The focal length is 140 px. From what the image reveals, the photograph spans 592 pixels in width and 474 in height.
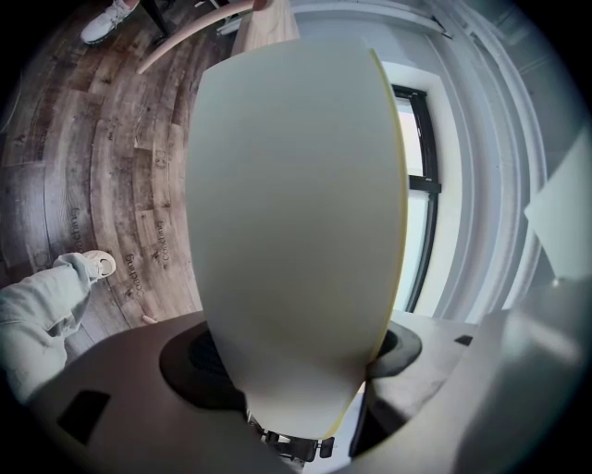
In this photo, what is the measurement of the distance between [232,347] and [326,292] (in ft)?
0.21

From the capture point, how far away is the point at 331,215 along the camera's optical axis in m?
0.05

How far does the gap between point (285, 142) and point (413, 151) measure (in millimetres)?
1426

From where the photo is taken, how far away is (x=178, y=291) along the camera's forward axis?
1.919 feet

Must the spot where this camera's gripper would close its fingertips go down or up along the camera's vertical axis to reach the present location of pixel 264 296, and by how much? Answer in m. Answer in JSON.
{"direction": "up", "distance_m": 0.028}

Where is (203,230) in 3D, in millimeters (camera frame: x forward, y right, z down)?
(53, -38, -2)

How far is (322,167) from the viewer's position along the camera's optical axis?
46mm

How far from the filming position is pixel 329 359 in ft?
0.20

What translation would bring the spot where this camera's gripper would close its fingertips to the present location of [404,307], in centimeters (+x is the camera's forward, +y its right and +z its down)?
(106.5, 116.6, 71.0)

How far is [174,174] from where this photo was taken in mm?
573

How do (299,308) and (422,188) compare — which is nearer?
(299,308)

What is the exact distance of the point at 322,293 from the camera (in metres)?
0.05

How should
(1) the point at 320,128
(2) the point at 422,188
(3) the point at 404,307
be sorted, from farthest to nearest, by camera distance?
1. (3) the point at 404,307
2. (2) the point at 422,188
3. (1) the point at 320,128

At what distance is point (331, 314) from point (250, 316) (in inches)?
1.45

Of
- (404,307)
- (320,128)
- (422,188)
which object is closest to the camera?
(320,128)

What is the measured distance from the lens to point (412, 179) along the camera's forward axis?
2.785 ft

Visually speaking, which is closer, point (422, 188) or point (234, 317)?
point (234, 317)

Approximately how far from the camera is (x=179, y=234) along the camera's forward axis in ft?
2.05

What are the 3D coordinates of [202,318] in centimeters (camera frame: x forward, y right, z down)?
(7.1, -5.9, 5.2)

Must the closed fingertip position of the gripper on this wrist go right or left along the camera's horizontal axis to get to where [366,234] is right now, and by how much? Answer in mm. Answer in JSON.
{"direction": "right", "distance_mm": 19}

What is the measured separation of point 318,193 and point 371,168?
0.02 metres

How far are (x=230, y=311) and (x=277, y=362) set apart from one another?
0.138 ft

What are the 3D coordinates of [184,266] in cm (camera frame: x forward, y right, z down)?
(64.3, -61.0, 16.2)

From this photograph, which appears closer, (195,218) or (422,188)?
(195,218)

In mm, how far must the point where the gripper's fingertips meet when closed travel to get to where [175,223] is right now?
812

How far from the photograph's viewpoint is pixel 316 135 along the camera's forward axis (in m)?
0.04

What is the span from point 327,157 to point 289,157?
0.045 ft
